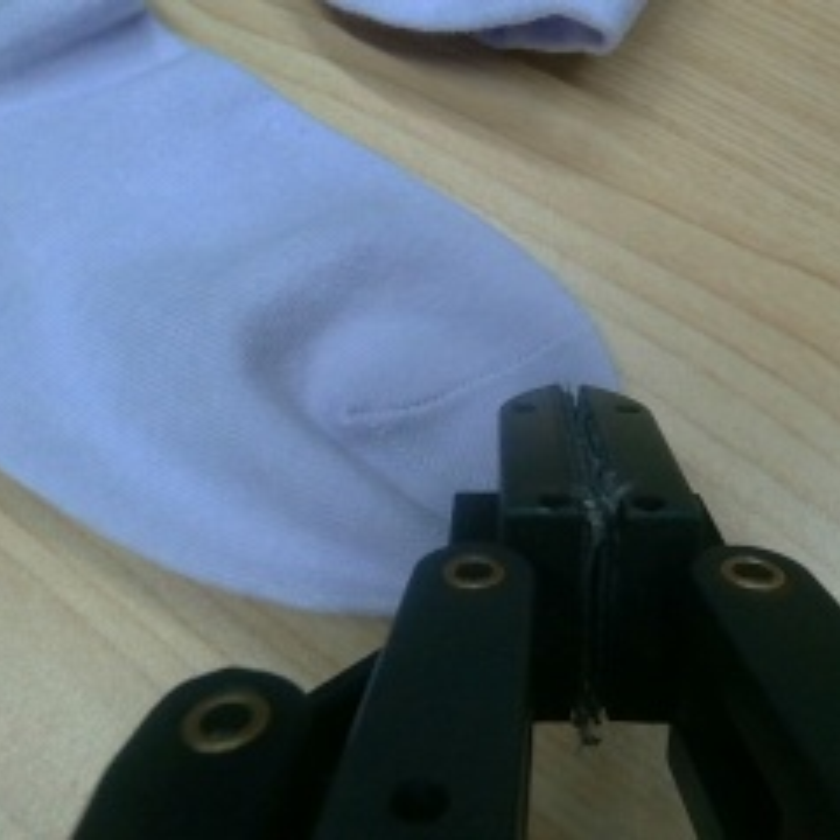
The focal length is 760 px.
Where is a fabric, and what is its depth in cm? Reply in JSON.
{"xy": [106, 295], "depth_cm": 12.4}
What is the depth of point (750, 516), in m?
0.116
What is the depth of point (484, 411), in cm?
9.8
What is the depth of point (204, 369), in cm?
11.8
